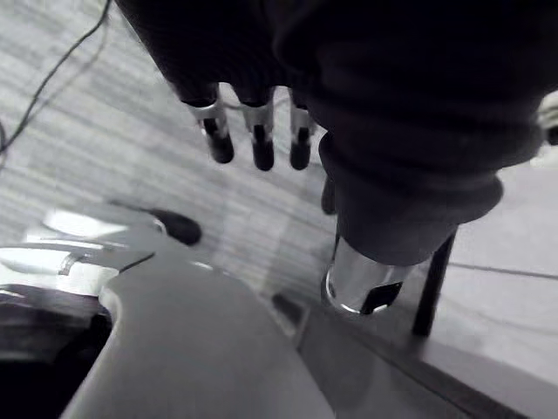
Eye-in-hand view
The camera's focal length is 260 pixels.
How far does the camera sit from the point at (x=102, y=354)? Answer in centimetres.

9 centimetres

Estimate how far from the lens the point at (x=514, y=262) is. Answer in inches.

23 inches

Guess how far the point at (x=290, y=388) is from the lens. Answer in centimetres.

12 centimetres

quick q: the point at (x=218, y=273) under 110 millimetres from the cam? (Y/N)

N

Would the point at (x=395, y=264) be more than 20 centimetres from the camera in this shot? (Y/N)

N

